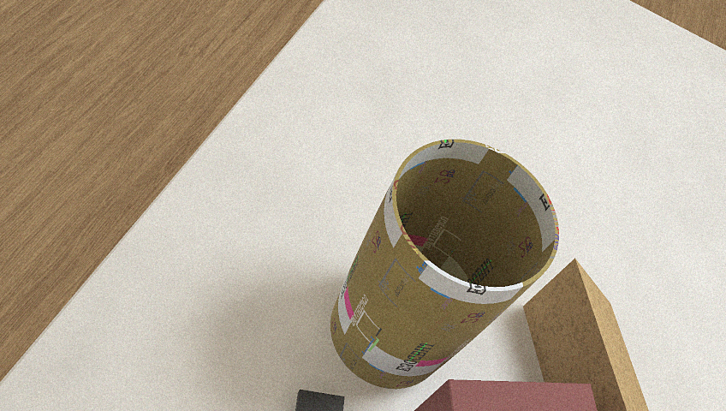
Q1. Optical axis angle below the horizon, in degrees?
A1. 54

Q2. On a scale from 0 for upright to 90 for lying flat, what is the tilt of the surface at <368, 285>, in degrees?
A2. 1

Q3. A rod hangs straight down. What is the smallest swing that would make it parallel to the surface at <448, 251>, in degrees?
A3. 2

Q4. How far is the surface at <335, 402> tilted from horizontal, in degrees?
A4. 0

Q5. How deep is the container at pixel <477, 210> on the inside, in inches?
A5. 4.9

